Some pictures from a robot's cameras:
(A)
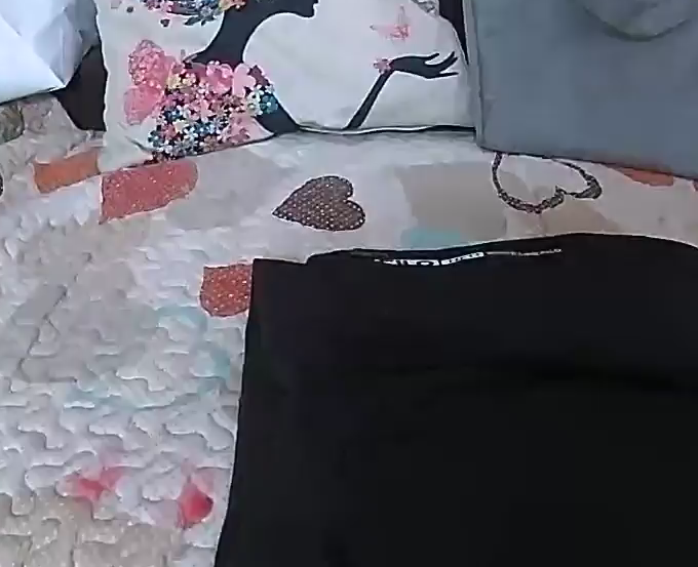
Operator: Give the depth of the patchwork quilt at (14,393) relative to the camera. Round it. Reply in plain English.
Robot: Roughly 34cm from the viewpoint.
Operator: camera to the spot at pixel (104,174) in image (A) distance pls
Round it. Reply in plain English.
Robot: 57cm from the camera.
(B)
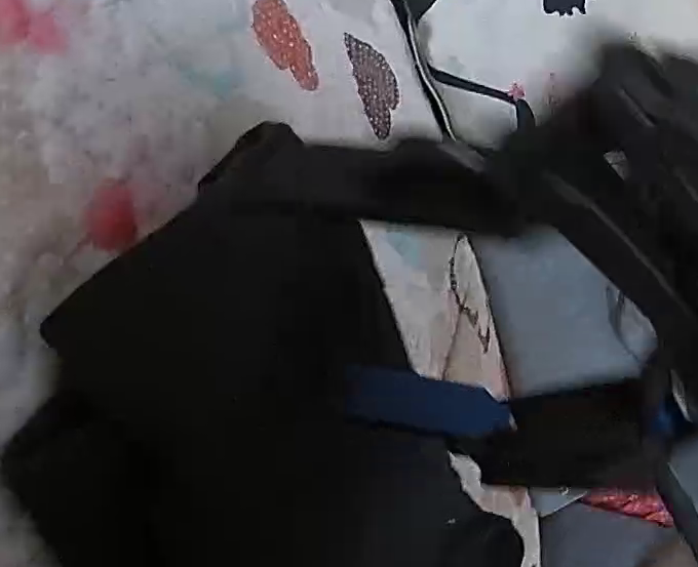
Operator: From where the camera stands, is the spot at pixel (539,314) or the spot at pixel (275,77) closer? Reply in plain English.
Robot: The closer one is the spot at pixel (275,77).
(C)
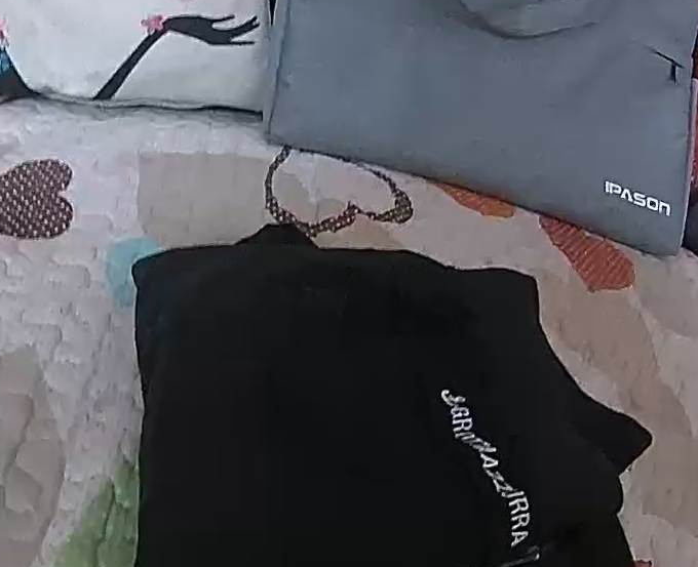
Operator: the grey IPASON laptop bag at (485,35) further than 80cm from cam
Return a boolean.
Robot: false
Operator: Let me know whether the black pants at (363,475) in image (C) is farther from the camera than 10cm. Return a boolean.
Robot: true
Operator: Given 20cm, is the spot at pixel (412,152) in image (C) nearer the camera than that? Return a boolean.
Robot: false
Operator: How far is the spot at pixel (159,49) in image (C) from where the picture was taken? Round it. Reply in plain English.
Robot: Close to 42cm.
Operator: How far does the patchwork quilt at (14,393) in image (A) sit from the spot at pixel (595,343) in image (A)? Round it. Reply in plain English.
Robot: Close to 33cm.
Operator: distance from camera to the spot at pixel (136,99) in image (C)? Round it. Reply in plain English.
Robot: Somewhere near 45cm.
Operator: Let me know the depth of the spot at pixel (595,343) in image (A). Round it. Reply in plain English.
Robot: Close to 32cm.
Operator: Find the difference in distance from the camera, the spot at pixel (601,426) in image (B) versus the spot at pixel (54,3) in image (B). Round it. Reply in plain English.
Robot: The spot at pixel (601,426) in image (B) sits 4cm further back.
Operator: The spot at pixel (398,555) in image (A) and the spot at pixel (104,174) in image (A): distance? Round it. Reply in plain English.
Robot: Best guess: 46cm.
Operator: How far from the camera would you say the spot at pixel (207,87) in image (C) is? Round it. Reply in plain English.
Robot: Around 45cm.
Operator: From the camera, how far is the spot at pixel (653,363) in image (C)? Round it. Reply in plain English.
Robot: Close to 40cm.
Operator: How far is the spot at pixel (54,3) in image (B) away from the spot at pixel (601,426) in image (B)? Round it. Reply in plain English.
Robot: Around 19cm, point to point.
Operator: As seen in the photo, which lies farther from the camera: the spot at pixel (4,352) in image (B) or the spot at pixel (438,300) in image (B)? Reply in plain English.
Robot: The spot at pixel (438,300) in image (B) is the farther one.
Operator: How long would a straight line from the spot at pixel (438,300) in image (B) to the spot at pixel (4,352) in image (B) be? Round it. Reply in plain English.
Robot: The distance is about 35cm.
